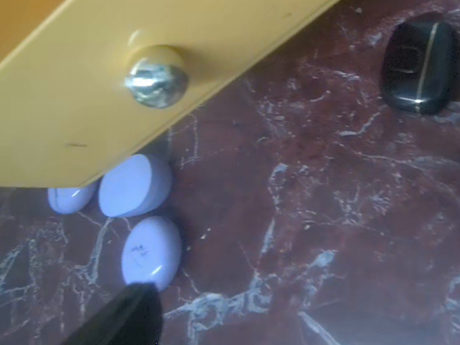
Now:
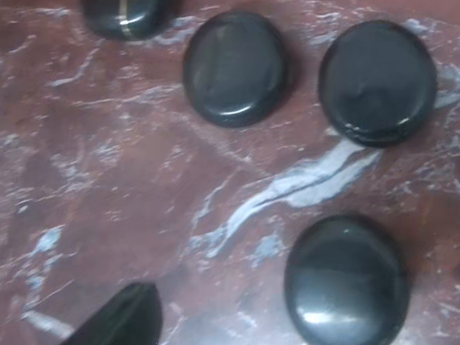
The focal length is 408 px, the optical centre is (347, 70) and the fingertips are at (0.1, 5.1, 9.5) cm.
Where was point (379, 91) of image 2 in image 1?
out of view
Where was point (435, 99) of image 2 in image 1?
out of view
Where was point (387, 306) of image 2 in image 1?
out of view
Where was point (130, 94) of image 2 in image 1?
[403, 157]
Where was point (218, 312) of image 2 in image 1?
out of view
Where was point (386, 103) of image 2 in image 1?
out of view
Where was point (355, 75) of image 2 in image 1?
out of view
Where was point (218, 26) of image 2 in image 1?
out of view
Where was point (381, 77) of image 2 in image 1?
out of view
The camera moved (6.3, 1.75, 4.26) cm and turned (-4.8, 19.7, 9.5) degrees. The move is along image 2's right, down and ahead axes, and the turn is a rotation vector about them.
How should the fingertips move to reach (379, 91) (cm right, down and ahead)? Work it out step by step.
Match in image 1: out of view, so can't triangulate
Depth by eye ≈ 16.1 cm
Right of the camera = (x - centre x) × depth / focal length = (379 - 347) × 16.1 / 408 = 1.3 cm
Down from the camera = (y - centre y) × depth / focal length = (91 - 70) × 16.1 / 408 = 0.8 cm
From the fingertips = (right, down, depth) - fingertips = (1.3, 0.8, 16.1) - (0.1, 5.1, 9.5) = (1.2, -4.3, 6.6) cm
Is that point where the fingertips would close? no
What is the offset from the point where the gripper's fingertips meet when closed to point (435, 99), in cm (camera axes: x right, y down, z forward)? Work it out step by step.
Match in image 1: out of view, so can't triangulate
Depth by eye ≈ 16.2 cm
Right of the camera = (x - centre x) × depth / focal length = (435 - 347) × 16.2 / 408 = 3.5 cm
Down from the camera = (y - centre y) × depth / focal length = (99 - 70) × 16.2 / 408 = 1.2 cm
From the fingertips = (right, down, depth) - fingertips = (3.5, 1.2, 16.2) - (0.1, 5.1, 9.5) = (3.4, -3.9, 6.7) cm
Is that point where the fingertips would close? no
